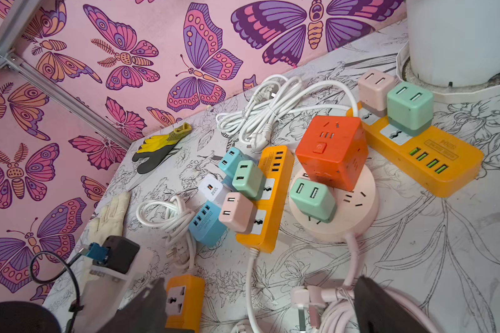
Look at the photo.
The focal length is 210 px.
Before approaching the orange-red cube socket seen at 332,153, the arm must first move 7.5 centimeters to the right and 0.5 centimeters up.
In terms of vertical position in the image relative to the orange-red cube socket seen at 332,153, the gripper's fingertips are further down.
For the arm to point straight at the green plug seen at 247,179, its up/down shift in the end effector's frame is 5.0 centimeters down.
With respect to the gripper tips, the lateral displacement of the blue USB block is 8.8 centimeters to the left.
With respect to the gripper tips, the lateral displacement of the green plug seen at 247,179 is 1.9 centimeters to the left.
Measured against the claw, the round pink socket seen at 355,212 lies right.
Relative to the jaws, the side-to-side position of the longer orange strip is 1.3 centimeters to the right.
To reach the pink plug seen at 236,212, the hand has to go left.
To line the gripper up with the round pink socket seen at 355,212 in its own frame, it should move 10.6 centimeters to the right and 5.6 centimeters down.
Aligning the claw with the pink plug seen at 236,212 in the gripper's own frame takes 3.2 centimeters to the left and 7.7 centimeters down.
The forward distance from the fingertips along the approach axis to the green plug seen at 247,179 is 19.4 centimeters.
